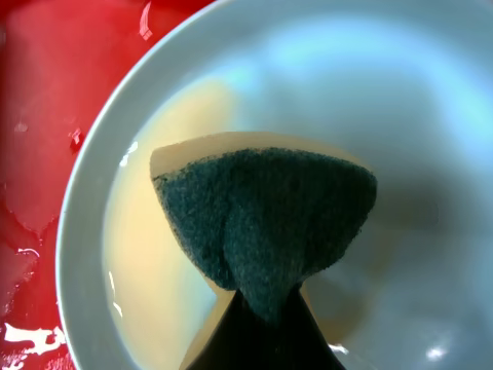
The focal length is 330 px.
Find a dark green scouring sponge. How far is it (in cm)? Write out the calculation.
Location: (267, 206)
Endpoints: (197, 266), (311, 152)
Apparent size = √((311 - 197)² + (266 - 152)²) = 161 px
True size ≈ 3.7 cm
Distance = focal length · true size / apparent size = 330 · 3.7 / 161 = 7.6 cm
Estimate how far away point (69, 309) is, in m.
0.112
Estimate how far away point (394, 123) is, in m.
0.117
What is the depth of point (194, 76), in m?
0.104
